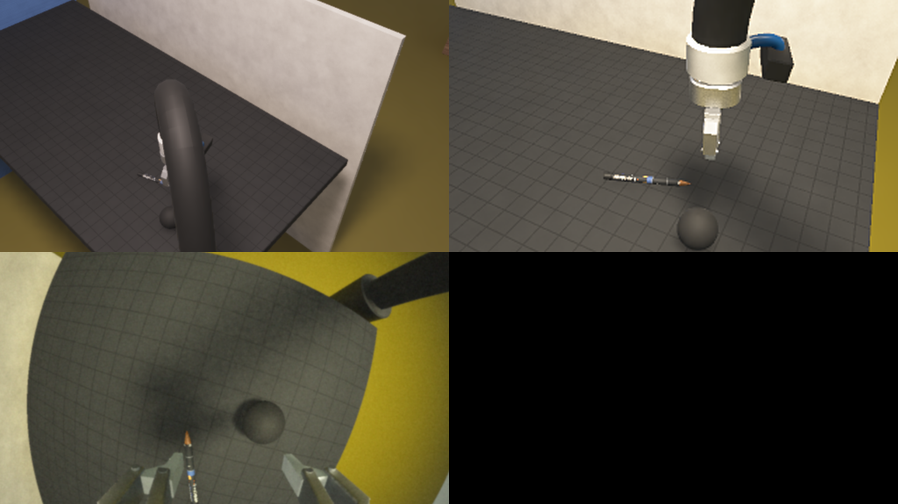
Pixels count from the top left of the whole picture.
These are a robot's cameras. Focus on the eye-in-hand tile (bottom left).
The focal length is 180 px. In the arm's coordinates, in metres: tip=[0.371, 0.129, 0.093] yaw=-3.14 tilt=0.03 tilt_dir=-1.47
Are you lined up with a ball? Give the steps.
Ball: pixel (263, 422)
Where the gripper would land: (227, 410)
Error right in the image ≈ 0.041 m
Error up in the image ≈ 0.000 m
Image right, in the arm's axes = (cos(yaw), sin(yaw)) = (cos(-3.14), sin(-3.14)) = (-1.000, -0.002)
Image up, in the arm's axes = (-sin(yaw), cos(yaw)) = (0.002, -1.000)
Move = error right · image right + error up · image up = 0.041 · (-1.000, -0.002) + 0.000 · (0.002, -1.000) = (-0.041, 0.000) m
Target = tip + move = (0.371, 0.129) + (-0.041, 0.000) = (0.330, 0.129) m
Distance to move = √((-0.041)² + 0.000²) = 0.041 m
Lined up (within 0.02 m)? 0.041 ≥ 0.02, so no
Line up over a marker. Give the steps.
Marker: pixel (190, 471)
Where the gripper would land: (227, 410)
Error right in the image ≈ -0.050 m
Error up in the image ≈ -0.095 m
Image right, in the arm's axes = (cos(yaw), sin(yaw)) = (cos(-3.14), sin(-3.14)) = (-1.000, -0.002)
Image up, in the arm's axes = (-sin(yaw), cos(yaw)) = (0.002, -1.000)
Move = error right · image right + error up · image up = -0.050 · (-1.000, -0.002) + (-0.095) · (0.002, -1.000) = (0.050, 0.095) m
Target = tip + move = (0.371, 0.129) + (0.050, 0.095) = (0.421, 0.224) m
Distance to move = √(0.050² + 0.095²) = 0.107 m
Lined up already (within 0.02 m)? 0.107 ≥ 0.02, so no
